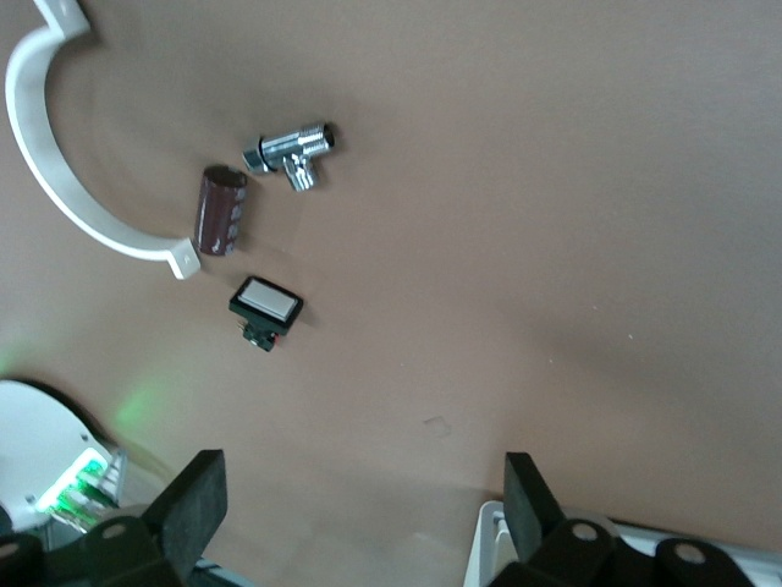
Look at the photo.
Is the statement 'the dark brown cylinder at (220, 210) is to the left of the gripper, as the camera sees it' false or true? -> True
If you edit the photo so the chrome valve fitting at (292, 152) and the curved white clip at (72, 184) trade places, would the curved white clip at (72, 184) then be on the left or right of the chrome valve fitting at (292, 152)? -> Right
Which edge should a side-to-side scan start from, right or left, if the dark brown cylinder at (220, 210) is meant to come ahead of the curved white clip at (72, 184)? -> Right
